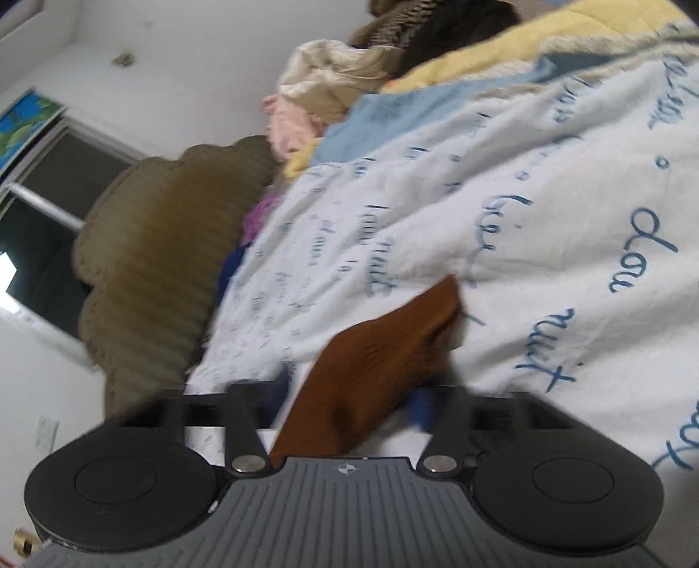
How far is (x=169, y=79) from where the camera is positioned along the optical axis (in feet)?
5.048

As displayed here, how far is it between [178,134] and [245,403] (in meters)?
1.900

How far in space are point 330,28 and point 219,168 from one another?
972 millimetres

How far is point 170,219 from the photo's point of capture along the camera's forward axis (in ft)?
4.297

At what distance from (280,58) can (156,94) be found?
2.591ft

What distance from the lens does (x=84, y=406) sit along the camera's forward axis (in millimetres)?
898

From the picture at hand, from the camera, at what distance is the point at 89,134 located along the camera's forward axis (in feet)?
3.839

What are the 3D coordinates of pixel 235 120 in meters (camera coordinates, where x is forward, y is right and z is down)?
(1.715, -0.695, -1.052)

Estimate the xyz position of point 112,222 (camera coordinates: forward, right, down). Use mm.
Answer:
(1133, -1039, -311)

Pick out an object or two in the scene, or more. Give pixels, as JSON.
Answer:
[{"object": "brown sleeve", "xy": [380, 363]}]

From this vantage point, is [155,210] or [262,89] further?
[262,89]

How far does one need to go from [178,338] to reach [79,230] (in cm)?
67.4

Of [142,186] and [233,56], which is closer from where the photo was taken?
[142,186]

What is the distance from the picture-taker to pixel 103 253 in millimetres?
1080

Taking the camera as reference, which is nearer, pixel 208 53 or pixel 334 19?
pixel 334 19

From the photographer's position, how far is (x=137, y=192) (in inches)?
48.79

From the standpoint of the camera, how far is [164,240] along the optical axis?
1.267 meters

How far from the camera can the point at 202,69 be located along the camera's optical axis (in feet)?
4.996
